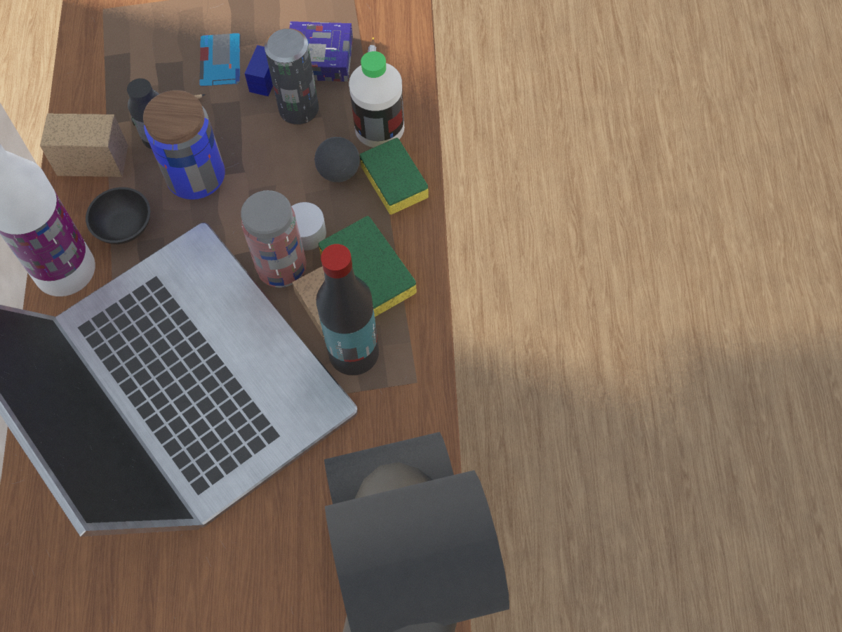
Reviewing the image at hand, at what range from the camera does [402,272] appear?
1315 millimetres

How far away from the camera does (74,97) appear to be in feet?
4.84

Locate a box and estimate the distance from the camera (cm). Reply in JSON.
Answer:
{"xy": [84, 145], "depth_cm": 135.7}

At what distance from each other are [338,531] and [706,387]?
1.53 meters

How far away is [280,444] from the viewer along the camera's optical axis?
1240 millimetres

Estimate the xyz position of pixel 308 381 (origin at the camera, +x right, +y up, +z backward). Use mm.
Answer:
(-130, -76, -1273)

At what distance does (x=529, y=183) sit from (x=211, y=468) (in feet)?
4.34

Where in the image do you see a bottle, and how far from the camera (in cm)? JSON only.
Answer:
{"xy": [377, 100], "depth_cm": 134.2}

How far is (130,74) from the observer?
148.9 centimetres

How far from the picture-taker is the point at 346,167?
1366 mm

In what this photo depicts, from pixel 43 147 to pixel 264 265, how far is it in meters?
0.33

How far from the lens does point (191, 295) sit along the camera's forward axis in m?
1.32

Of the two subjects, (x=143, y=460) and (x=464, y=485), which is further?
(x=143, y=460)

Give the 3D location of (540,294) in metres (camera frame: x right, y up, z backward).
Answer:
(0.246, 0.044, -2.262)

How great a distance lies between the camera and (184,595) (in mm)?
1181

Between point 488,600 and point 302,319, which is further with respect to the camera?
point 302,319

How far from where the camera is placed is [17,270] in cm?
193.6

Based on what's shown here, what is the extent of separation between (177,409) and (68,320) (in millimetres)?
183

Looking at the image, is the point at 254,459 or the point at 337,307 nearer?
the point at 337,307
